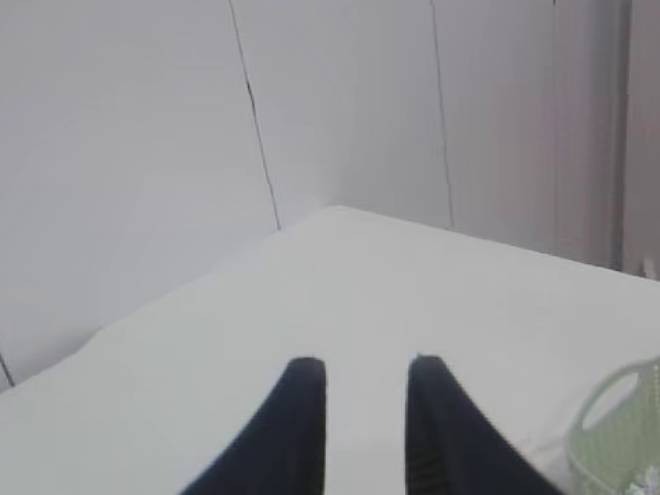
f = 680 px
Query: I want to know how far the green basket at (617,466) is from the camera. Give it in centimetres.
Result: approx. 47.3 centimetres
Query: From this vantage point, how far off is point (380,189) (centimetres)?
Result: approx. 113.2 centimetres
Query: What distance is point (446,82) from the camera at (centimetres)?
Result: approx. 118.5 centimetres
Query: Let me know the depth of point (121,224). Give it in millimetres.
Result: approx. 823 millimetres
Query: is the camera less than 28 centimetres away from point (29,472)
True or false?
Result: false
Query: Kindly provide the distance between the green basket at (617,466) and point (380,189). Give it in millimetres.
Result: approx. 713 millimetres
